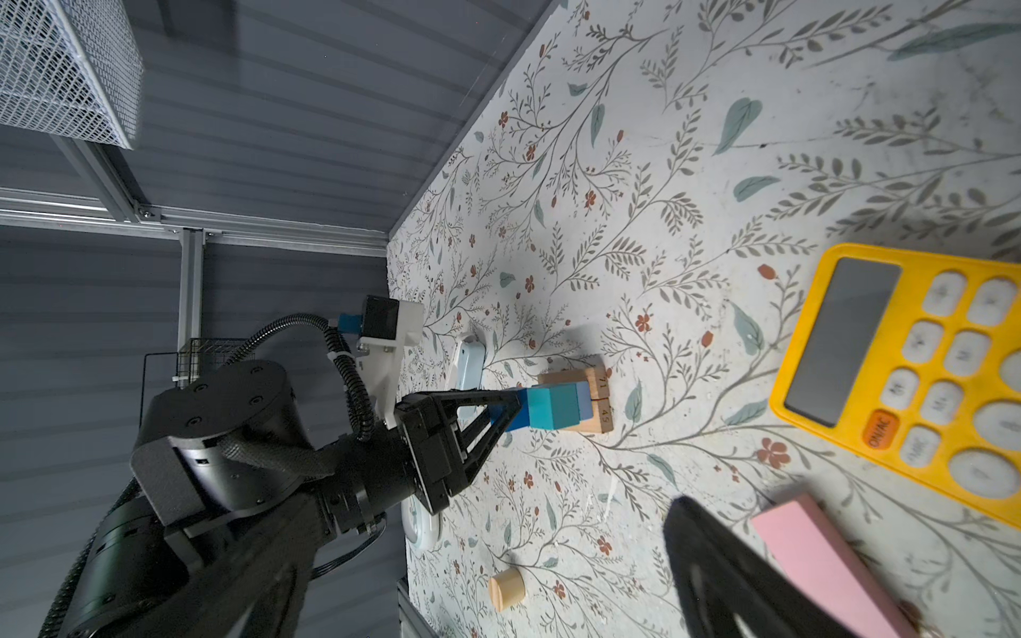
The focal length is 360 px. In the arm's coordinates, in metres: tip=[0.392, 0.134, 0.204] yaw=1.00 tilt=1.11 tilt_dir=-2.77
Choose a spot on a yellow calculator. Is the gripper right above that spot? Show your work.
Yellow calculator: at (898, 379)
Spot straight below the gripper: (786, 424)
Gap right in the image ≈ 0.047 m
Gap up in the image ≈ 0.027 m
Image right, in the arm's axes = (cos(yaw), sin(yaw)) = (cos(1.00), sin(1.00)) = (0.540, 0.841)
Image up, in the arm's axes = (-sin(yaw), cos(yaw)) = (-0.841, 0.540)
Move = gap right × image right + gap up × image up = 0.047 × (0.540, 0.841) + 0.027 × (-0.841, 0.540) = (0.003, 0.054) m
New position = tip + move = (0.392, 0.134) + (0.003, 0.054) = (0.395, 0.188) m
Length of the move = √(0.003² + 0.054²) = 0.054 m
Lined up (within 0.02 m)? 0.054 ≥ 0.02, so no
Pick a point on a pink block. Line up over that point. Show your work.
Pink block: at (820, 563)
Spot straight below the gripper: (786, 424)
Gap right in the image ≈ 0.014 m
Gap up in the image ≈ -0.057 m
Image right, in the arm's axes = (cos(yaw), sin(yaw)) = (cos(1.00), sin(1.00)) = (0.540, 0.841)
Image up, in the arm's axes = (-sin(yaw), cos(yaw)) = (-0.841, 0.540)
Move = gap right × image right + gap up × image up = 0.014 × (0.540, 0.841) + (-0.057) × (-0.841, 0.540) = (0.055, -0.019) m
New position = tip + move = (0.392, 0.134) + (0.055, -0.019) = (0.447, 0.115) m
Length of the move = √(0.055² + (-0.019)²) = 0.058 m
Already lined up (within 0.02 m)? 0.058 ≥ 0.02, so no
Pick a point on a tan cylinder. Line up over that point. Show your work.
Tan cylinder: at (505, 583)
Spot straight below the gripper: (786, 424)
Gap right in the image ≈ -0.261 m
Gap up in the image ≈ -0.204 m
Image right, in the arm's axes = (cos(yaw), sin(yaw)) = (cos(1.00), sin(1.00)) = (0.540, 0.841)
Image up, in the arm's axes = (-sin(yaw), cos(yaw)) = (-0.841, 0.540)
Move = gap right × image right + gap up × image up = -0.261 × (0.540, 0.841) + (-0.204) × (-0.841, 0.540) = (0.031, -0.330) m
New position = tip + move = (0.392, 0.134) + (0.031, -0.330) = (0.423, -0.196) m
Length of the move = √(0.031² + (-0.330)²) = 0.331 m
Already lined up (within 0.02 m)? 0.331 ≥ 0.02, so no
